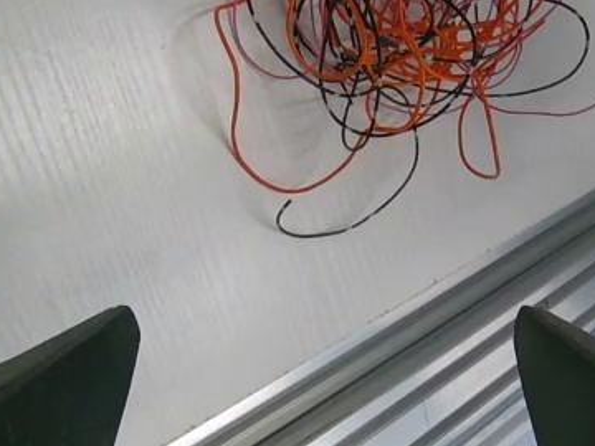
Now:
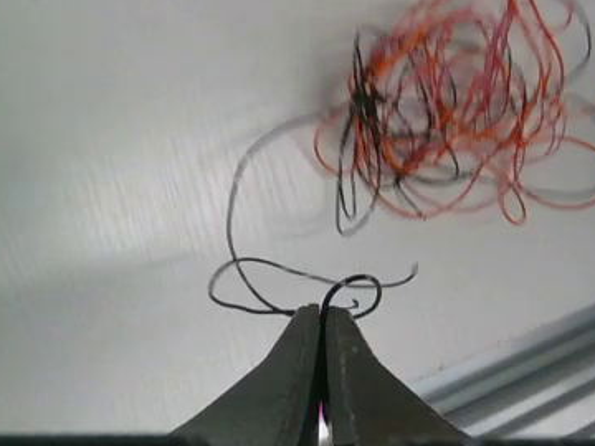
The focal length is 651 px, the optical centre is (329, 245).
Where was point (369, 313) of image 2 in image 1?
[362, 226]
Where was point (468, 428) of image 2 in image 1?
[460, 342]
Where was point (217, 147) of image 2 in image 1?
[182, 29]
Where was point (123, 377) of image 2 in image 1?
hidden
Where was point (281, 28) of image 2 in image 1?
out of view
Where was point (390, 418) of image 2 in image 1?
on the gripper
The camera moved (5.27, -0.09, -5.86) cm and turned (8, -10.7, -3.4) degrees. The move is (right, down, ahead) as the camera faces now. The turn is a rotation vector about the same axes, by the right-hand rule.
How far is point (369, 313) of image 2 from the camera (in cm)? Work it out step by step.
Same point in image 1: (362, 226)
Lens distortion: small
With the camera's turn undone = (362, 226) rotated by (-8, 10.7, 3.4) degrees = (486, 324)
Parallax in x = 486 - 369 = 117 px
Pixels from centre = 486 - 329 = 157 px
Depth = (focal length · move right - pixels from centre · move ahead) / parallax = (651 · 5.27 - 157 · (-5.86)) / 117 = (3430.77 - (-920.02)) / 117 = 4350.79 / 117 = 37.2 cm
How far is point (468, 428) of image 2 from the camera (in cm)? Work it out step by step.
Same point in image 1: (460, 342)
Lens distortion: small
With the camera's turn undone = (460, 342) rotated by (-8, 10.7, 3.4) degrees = (590, 459)
Parallax in x = 590 - 468 = 122 px
Pixels from centre = 590 - 329 = 261 px
Depth = (focal length · move right - pixels from centre · move ahead) / parallax = (651 · 5.27 - 261 · (-5.86)) / 122 = (3430.77 - (-1529.46)) / 122 = 4960.23 / 122 = 40.7 cm
